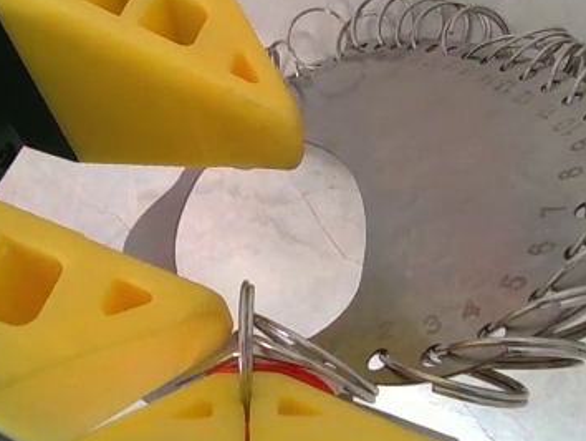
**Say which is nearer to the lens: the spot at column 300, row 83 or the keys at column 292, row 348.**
keys at column 292, row 348

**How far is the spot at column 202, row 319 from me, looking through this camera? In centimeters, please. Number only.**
9.1

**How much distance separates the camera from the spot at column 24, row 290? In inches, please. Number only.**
3.5

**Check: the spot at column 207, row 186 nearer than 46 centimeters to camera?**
Yes

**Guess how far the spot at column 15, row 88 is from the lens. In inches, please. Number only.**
5.0

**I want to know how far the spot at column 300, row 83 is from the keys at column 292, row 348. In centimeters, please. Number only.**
14.1

